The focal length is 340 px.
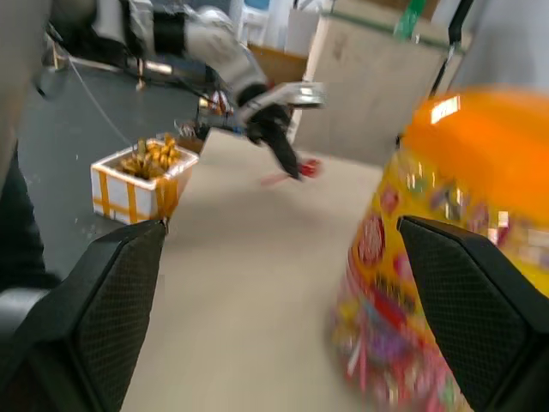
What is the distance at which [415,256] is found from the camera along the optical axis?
0.097 metres

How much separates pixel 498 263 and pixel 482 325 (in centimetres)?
1.3

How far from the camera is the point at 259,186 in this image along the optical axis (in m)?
0.524

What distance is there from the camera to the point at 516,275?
6.6 cm

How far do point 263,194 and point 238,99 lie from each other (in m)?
0.139

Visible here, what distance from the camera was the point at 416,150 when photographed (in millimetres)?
194

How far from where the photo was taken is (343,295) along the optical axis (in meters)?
0.276

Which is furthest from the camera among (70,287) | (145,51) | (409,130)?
(145,51)

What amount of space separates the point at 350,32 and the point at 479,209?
109.1 centimetres

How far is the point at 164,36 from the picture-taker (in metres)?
0.407

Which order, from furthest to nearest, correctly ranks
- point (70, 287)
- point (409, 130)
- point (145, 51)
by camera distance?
point (145, 51)
point (409, 130)
point (70, 287)

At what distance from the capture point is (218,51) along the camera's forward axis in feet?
1.407

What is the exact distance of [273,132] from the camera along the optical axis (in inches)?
18.07

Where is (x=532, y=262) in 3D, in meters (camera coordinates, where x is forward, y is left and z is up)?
(0.156, -0.123, -0.027)

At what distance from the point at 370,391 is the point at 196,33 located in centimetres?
41.9

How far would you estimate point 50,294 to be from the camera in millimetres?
62

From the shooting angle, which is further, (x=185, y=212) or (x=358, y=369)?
(x=185, y=212)

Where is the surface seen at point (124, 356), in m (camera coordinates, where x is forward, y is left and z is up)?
(0.071, 0.030, -0.032)

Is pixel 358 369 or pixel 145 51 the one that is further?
pixel 145 51

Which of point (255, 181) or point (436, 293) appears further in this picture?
point (255, 181)

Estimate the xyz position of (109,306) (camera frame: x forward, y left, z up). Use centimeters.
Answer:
(6.5, 3.1, -2.0)

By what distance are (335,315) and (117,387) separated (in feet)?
0.797
